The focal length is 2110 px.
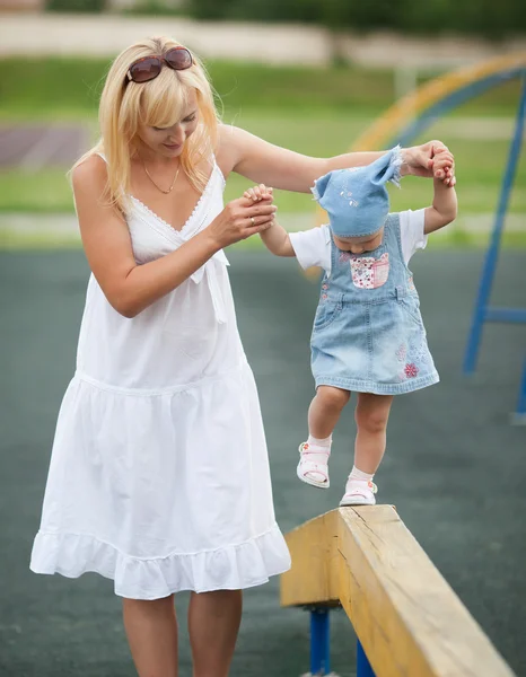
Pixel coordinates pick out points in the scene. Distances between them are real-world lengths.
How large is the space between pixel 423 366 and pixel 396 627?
1.46 m

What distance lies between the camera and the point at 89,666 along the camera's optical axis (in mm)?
6991

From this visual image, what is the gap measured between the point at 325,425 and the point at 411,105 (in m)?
13.1

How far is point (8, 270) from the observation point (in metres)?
24.6

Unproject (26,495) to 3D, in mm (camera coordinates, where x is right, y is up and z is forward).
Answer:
(-1156, -770, 10339)

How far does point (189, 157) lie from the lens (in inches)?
203

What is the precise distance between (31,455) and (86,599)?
366cm

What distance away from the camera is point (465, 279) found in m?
23.3

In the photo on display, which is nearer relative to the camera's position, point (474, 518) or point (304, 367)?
point (474, 518)

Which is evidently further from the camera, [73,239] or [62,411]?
[73,239]

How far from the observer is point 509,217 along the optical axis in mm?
36227

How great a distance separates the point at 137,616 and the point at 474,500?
4979 mm

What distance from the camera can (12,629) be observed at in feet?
24.6

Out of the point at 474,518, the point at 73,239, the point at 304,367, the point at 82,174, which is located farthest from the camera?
the point at 73,239

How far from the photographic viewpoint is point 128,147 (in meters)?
5.00

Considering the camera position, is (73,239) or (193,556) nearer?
(193,556)

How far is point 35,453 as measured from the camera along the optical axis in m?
11.8

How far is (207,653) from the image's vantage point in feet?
18.0

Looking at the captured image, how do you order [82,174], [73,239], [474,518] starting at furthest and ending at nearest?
[73,239], [474,518], [82,174]

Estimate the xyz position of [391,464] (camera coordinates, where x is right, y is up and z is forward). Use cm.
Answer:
(68, -67, 1125)

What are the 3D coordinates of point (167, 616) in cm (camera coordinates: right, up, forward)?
(-25, -72, 547)

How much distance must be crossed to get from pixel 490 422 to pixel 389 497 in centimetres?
285

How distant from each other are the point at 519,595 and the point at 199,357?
3153 mm
